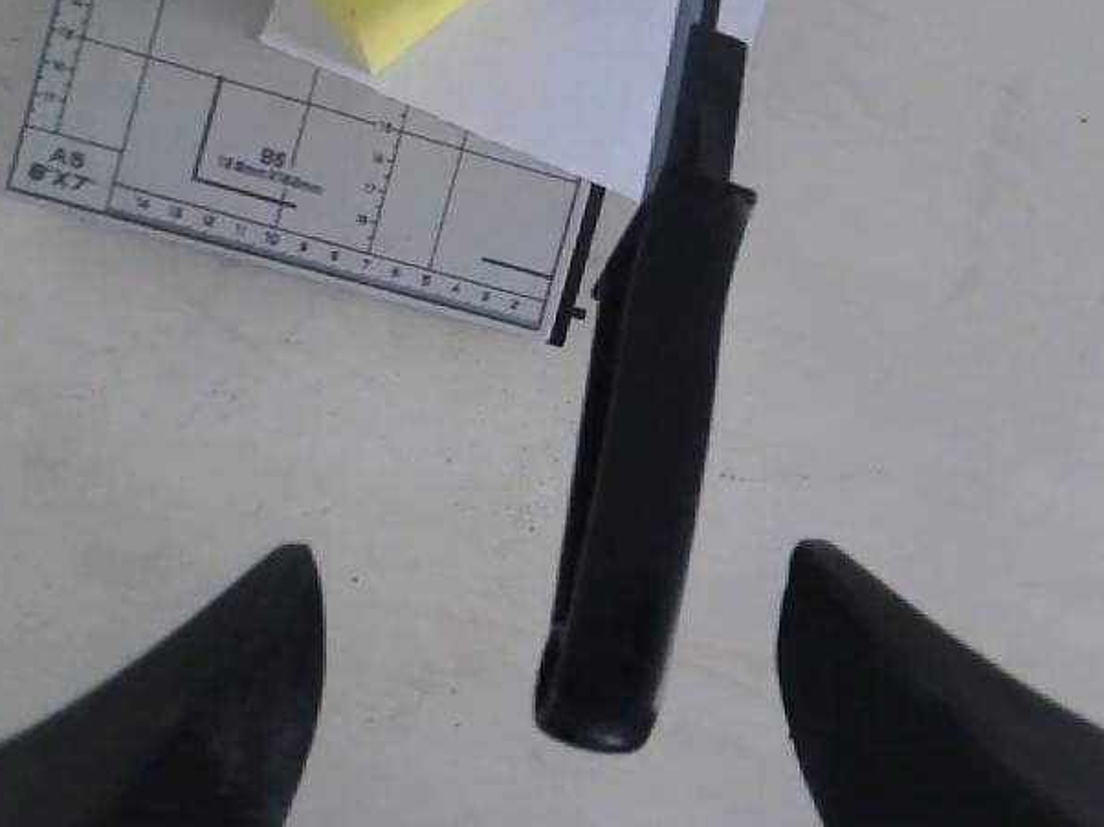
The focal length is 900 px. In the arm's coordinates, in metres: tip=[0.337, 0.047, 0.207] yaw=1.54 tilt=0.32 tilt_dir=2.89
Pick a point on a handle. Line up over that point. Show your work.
Handle: pixel (644, 459)
Going straight down, the gripper lands at: (554, 605)
Error right in the picture ≈ 0.007 m
Error up in the picture ≈ 0.022 m
Picture right, in the arm's axes = (cos(yaw), sin(yaw)) = (cos(1.54), sin(1.54)) = (0.031, 1.000)
Picture up, in the arm's axes = (-sin(yaw), cos(yaw)) = (-1.000, 0.031)
Move = error right · picture right + error up · picture up = 0.007 · (0.031, 1.000) + 0.022 · (-1.000, 0.031) = (-0.022, 0.008) m
Target = tip + move = (0.337, 0.047) + (-0.022, 0.008) = (0.315, 0.055) m
Length of the move = √((-0.022)² + 0.008²) = 0.023 m
Lined up already (within 0.02 m)? 0.023 ≥ 0.02, so no
